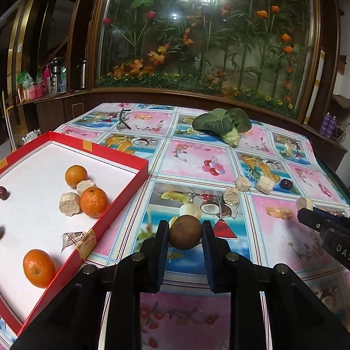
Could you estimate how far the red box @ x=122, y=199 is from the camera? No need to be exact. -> 0.18 m
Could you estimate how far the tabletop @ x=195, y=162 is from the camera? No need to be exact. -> 0.28 m
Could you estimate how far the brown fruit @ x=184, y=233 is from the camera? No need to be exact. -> 0.10 m
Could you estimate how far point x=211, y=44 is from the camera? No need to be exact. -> 0.91 m
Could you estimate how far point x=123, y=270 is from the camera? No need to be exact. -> 0.06 m
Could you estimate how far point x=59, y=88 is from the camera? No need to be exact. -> 1.12 m
